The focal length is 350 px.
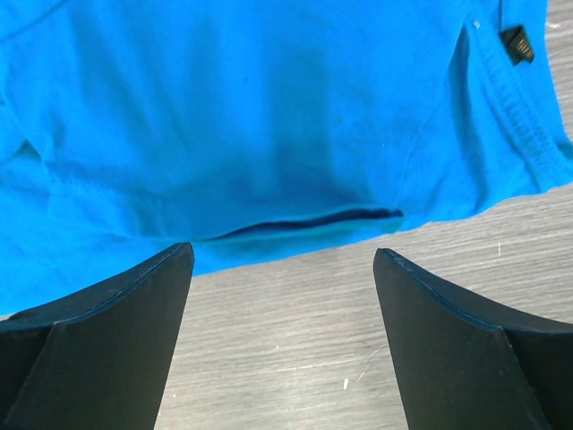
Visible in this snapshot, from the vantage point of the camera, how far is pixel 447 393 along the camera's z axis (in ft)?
0.272

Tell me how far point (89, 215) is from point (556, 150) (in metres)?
0.214

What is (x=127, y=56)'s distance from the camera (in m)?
0.148

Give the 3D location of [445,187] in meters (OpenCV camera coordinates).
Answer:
(0.080, -0.014, 0.178)

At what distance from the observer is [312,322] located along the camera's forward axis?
0.209m

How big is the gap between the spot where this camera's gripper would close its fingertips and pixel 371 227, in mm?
50

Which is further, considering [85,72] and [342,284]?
[342,284]

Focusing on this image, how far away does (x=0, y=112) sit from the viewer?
15.1 cm

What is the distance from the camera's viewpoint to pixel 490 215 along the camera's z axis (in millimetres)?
192

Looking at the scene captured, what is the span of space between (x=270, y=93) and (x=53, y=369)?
13.5 centimetres

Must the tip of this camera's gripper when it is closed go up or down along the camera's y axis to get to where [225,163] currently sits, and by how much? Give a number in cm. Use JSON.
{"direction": "up", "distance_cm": 4.3}

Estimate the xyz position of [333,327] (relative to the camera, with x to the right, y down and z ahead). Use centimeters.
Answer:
(2.8, 6.8, 21.1)

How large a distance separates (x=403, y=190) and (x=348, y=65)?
0.219 feet

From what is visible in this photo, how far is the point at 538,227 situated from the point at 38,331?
229mm

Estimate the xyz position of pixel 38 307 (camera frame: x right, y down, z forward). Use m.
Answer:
(-0.059, 0.022, 0.083)

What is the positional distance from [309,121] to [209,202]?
0.063m

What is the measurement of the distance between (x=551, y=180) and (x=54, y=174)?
0.224 meters

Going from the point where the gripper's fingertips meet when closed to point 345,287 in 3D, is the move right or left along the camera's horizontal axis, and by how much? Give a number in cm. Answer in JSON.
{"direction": "right", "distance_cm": 3.6}

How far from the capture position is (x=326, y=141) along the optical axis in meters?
0.170

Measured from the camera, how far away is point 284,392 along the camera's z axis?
22.6cm

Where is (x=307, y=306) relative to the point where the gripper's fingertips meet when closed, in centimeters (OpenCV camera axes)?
(1.4, 3.6, 5.6)

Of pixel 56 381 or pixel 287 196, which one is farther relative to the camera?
pixel 287 196

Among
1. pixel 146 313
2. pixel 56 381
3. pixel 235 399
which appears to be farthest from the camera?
pixel 235 399

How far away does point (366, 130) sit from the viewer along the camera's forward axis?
169 millimetres

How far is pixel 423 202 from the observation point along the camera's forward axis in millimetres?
180

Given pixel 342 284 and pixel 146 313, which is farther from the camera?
pixel 342 284

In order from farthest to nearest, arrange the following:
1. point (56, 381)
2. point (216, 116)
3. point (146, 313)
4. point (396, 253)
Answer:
point (216, 116) > point (396, 253) > point (146, 313) > point (56, 381)
